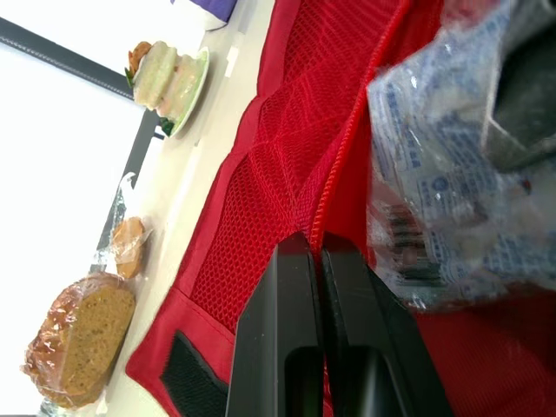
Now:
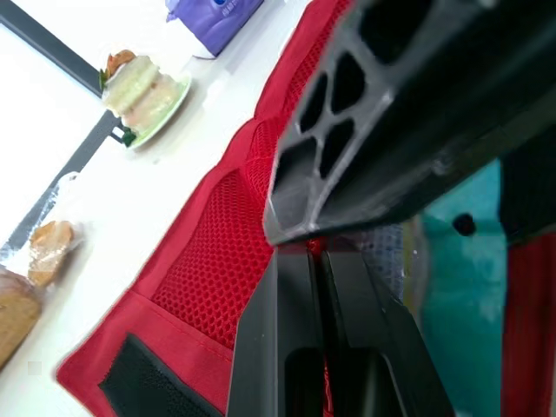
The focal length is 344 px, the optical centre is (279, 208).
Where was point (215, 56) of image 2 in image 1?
[226, 22]
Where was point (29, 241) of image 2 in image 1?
[110, 239]
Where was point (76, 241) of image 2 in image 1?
[147, 232]
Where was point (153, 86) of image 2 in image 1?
[175, 69]
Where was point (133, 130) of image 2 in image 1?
[169, 118]
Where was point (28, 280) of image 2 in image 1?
[117, 274]
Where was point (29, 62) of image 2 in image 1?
[67, 84]
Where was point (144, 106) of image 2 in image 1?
[173, 92]
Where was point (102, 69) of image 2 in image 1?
[127, 68]
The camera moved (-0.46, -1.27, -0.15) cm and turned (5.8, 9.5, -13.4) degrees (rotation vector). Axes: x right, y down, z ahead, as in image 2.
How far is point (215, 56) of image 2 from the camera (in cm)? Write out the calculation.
Match in image 1: (226, 22)
Lens distortion: small
Without the rotation = (226, 22) rotated by (-5.8, -9.5, 13.4) degrees = (211, 47)
Shift in y = 47 - 56 = -9 px, too small to triangulate
Depth ≈ 42.7 cm
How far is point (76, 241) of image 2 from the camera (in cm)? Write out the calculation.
Match in image 1: (147, 232)
Lens distortion: small
Without the rotation = (147, 232) rotated by (-5.8, -9.5, 13.4) degrees = (69, 229)
Shift in y = 229 - 241 = -12 px
Pixels from centre = 229 - 208 = 21 px
Depth = (focal length * move down - pixels from centre * move ahead) / shift = (344 * (-1.27) - 21 * (-0.15)) / (-12) = (-436.88 - (-3.15)) / (-12) = -433.73 / (-12) = 36.1 cm
